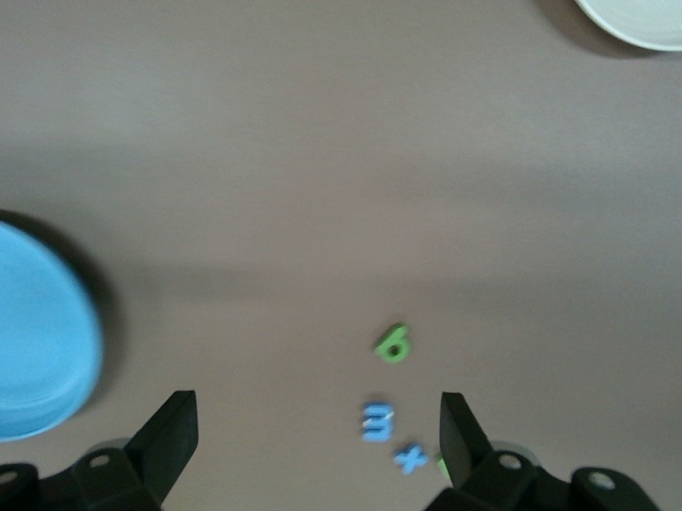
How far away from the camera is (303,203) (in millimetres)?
327

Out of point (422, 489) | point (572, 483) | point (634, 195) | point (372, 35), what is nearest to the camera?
point (572, 483)

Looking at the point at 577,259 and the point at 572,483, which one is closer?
the point at 572,483

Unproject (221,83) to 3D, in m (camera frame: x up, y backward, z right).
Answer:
(0.130, -0.302, -0.091)

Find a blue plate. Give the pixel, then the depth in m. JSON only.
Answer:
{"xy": [37, 341], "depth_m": 0.347}

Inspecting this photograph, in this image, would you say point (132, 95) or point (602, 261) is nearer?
point (132, 95)

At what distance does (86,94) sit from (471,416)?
0.334 m

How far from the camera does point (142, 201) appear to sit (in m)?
0.323

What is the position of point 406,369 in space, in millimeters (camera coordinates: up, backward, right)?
(-98, -370, 56)

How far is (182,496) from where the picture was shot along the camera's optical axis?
400mm

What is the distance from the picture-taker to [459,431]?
12.2cm

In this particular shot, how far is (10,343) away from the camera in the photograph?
34.6 centimetres

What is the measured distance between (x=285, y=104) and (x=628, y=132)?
26.6cm

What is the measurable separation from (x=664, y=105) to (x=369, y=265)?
0.257 meters

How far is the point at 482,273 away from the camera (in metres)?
0.346

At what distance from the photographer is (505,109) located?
31.2 centimetres

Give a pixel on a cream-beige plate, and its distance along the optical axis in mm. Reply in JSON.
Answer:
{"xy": [639, 23], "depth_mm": 280}

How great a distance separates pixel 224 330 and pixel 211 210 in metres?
0.104

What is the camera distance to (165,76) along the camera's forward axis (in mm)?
299
